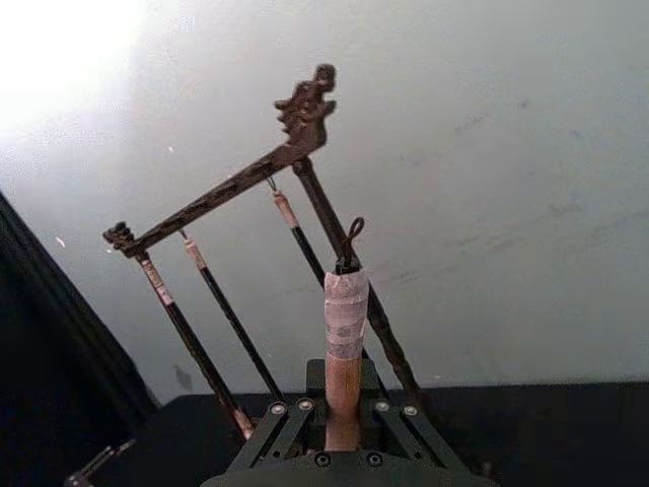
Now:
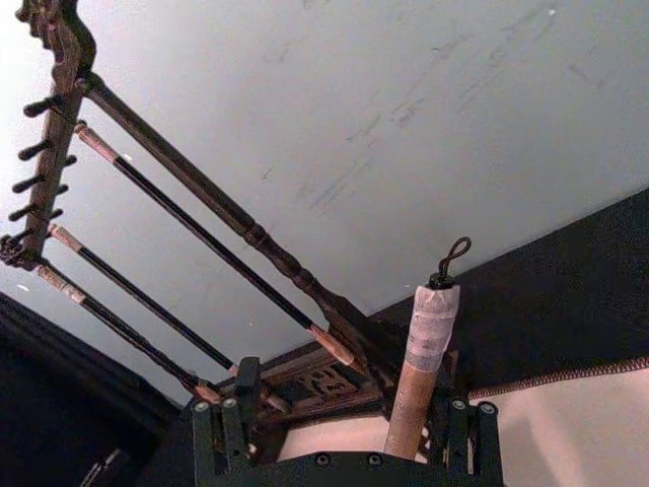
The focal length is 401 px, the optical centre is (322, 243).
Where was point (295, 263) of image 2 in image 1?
[401, 354]
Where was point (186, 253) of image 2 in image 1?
[242, 275]
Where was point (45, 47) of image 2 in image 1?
[285, 130]
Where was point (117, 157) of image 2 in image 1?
[297, 226]
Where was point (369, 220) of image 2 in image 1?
[430, 312]
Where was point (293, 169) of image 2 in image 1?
[381, 247]
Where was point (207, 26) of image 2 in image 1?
[362, 115]
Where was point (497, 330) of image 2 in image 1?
[527, 455]
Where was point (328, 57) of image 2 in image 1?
[456, 177]
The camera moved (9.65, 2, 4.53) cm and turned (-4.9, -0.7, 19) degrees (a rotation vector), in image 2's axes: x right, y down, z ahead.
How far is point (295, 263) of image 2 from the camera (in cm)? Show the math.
In image 1: (401, 354)
Lens distortion: small
Corrected for the turn = (401, 354) rotated by (4.9, 0.7, -19) degrees = (431, 287)
Parallax in x = 431 - 295 = 136 px
Pixels from centre = 431 - 322 = 109 px
Depth = (focal length * move right - pixels from centre * move ahead) / parallax = (401 * 9.65 - 109 * 4.53) / 136 = (3869.65 - 493.77) / 136 = 3375.88 / 136 = 24.8 cm
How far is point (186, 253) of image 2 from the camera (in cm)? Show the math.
In image 1: (242, 275)
Lens distortion: small
Corrected for the turn = (242, 275) rotated by (4.9, 0.7, -19) degrees = (256, 265)
Parallax in x = 256 - 186 = 70 px
Pixels from centre = 256 - 322 = -66 px
Depth = (focal length * move right - pixels from centre * move ahead) / parallax = (401 * 9.65 - (-66) * 4.53) / 70 = (3869.65 - (-298.98)) / 70 = 4168.63 / 70 = 59.6 cm
